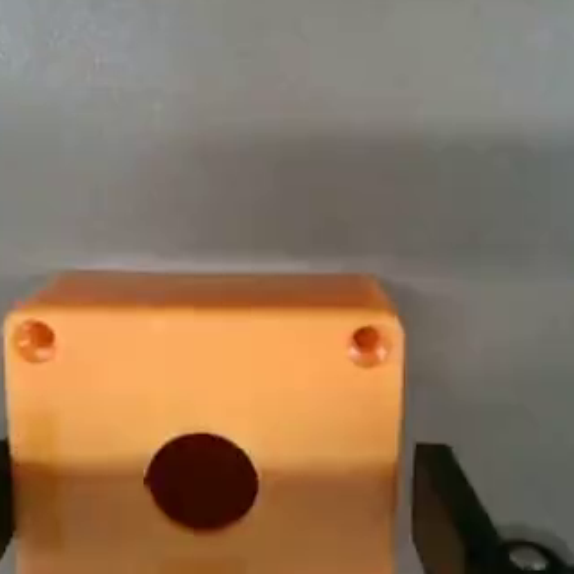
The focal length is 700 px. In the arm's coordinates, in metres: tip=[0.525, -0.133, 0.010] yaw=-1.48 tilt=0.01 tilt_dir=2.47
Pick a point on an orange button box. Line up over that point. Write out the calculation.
Orange button box: pixel (201, 461)
Spot straight below the gripper: (217, 454)
Error right in the picture: about -0.001 m
Error up in the picture: about 0.007 m
Picture right, in the arm's axes = (cos(yaw), sin(yaw)) = (cos(-1.48), sin(-1.48)) = (0.091, -0.996)
Picture up, in the arm's axes = (-sin(yaw), cos(yaw)) = (0.996, 0.091)
Move = error right * picture right + error up * picture up = -0.001 * (0.091, -0.996) + 0.007 * (0.996, 0.091) = (0.007, 0.002) m
Goal = tip + move = (0.525, -0.133) + (0.007, 0.002) = (0.532, -0.131) m
Distance to move = sqrt(0.007^2 + 0.002^2) = 0.007 m
Lined up already (within 0.02 m)? 0.007 < 0.02, so yes
